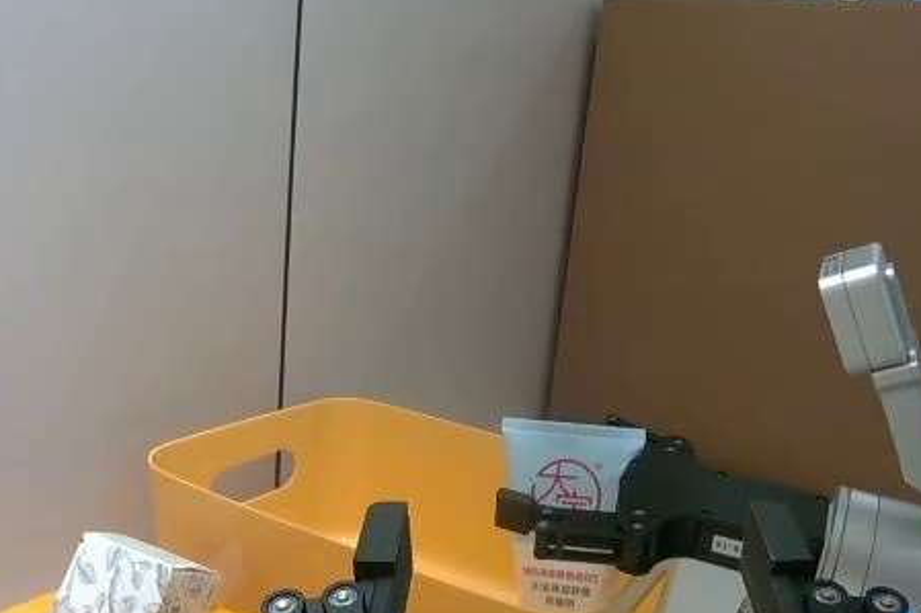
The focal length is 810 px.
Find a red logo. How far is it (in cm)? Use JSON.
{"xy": [569, 484], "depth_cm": 43.0}
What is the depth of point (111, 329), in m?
0.468
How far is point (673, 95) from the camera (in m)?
0.878
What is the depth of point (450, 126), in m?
0.717
